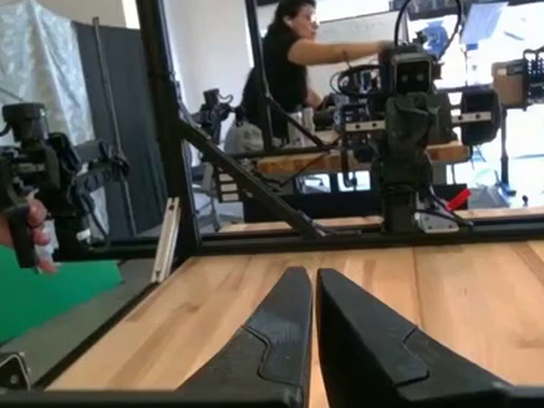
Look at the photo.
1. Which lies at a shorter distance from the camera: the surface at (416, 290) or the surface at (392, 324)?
the surface at (392, 324)
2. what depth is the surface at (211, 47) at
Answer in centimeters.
319.7 centimetres
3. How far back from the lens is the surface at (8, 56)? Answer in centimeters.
221.9 centimetres
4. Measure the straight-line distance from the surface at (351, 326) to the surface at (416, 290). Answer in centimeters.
40.6 centimetres
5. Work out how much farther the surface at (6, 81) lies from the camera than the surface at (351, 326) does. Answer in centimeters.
213.6 centimetres
